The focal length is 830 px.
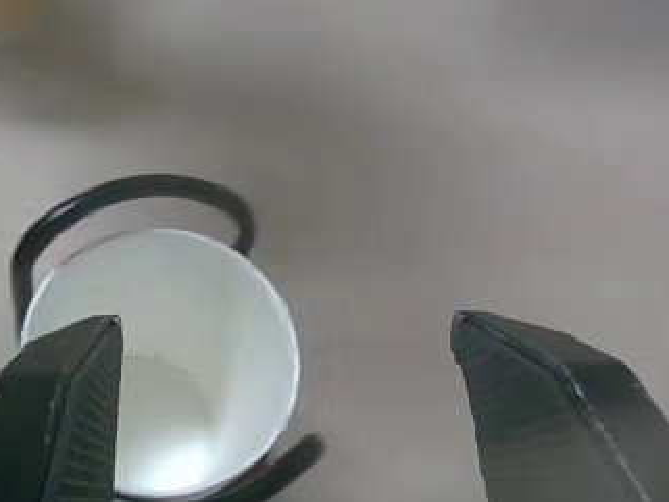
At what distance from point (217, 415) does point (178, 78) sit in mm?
167

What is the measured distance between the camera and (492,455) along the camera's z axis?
0.314 ft

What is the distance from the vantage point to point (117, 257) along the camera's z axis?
0.745 ft

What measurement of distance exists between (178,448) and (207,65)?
7.17 inches

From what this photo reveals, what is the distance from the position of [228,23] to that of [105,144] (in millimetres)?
93

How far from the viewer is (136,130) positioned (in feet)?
1.165

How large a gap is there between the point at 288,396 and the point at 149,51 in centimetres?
21.5

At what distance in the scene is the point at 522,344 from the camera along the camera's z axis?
87mm

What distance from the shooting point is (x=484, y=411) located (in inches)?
3.87

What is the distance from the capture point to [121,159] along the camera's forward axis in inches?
13.67

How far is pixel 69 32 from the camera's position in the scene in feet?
1.196

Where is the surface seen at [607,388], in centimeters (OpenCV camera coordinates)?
(2.5, 1.3, 8.0)

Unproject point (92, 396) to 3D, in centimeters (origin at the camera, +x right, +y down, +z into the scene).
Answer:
(-2.5, 1.5, 8.1)

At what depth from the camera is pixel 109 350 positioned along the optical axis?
89 mm

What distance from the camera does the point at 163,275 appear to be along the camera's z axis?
241 mm

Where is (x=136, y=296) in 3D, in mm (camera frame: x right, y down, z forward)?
(-61, 14, 247)
